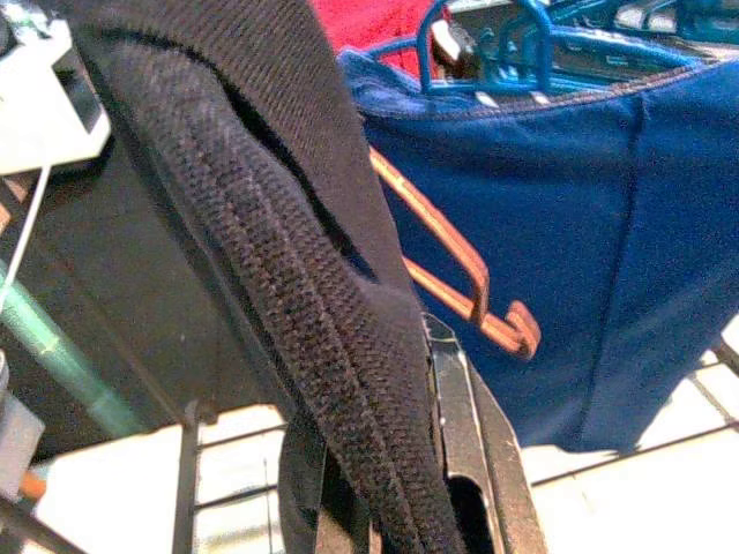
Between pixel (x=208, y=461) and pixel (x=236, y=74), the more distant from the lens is pixel (x=208, y=461).
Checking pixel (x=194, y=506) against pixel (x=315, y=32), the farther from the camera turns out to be pixel (x=194, y=506).
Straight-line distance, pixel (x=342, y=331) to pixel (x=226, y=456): 37.9 inches.
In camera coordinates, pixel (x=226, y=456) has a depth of 36.1 inches.
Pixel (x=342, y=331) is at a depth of 2.4 inches.
